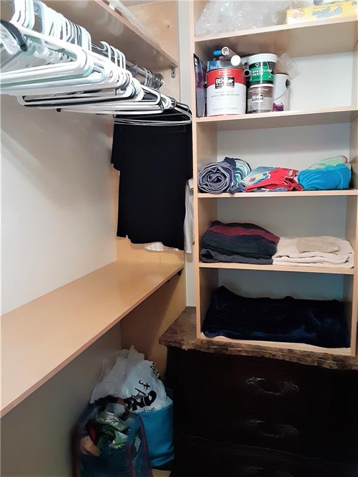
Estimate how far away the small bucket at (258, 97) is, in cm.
155.7
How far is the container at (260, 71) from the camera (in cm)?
153.5
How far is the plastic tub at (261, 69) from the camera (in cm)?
153.5
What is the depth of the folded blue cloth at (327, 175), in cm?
153.3
